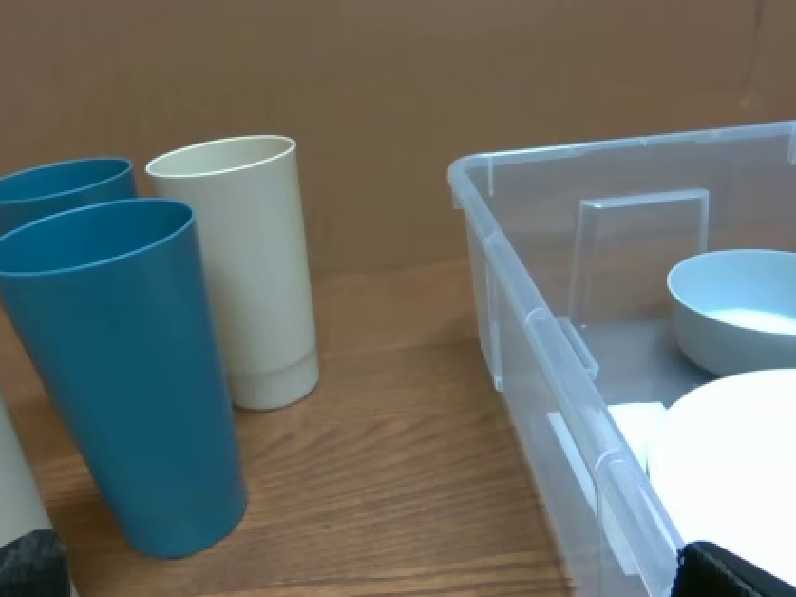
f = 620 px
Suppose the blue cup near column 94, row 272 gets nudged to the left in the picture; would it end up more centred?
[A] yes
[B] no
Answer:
B
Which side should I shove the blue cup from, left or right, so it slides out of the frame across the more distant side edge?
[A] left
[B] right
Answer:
A
